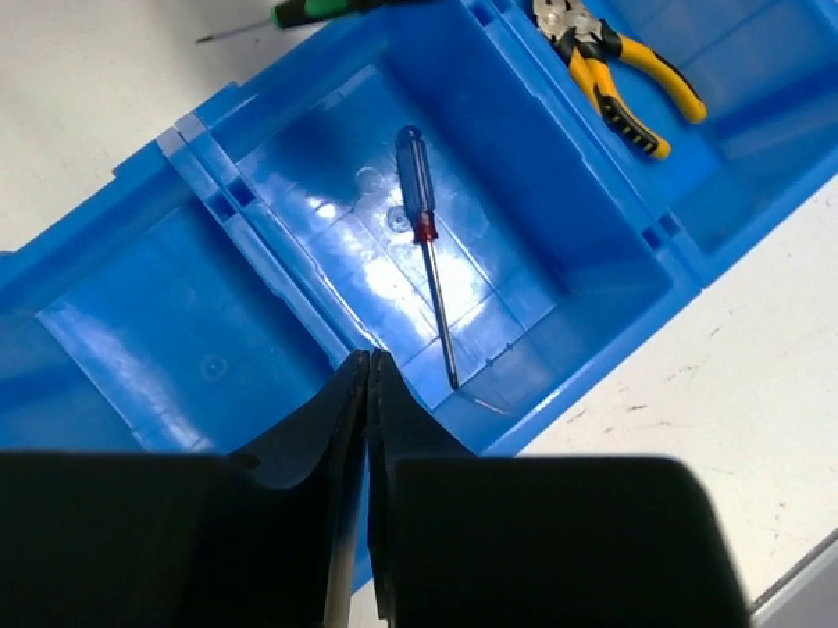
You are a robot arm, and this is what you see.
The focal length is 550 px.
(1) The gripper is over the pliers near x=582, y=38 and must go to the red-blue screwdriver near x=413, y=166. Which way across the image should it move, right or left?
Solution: left
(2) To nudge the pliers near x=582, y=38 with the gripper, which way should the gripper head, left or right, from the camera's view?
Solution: right
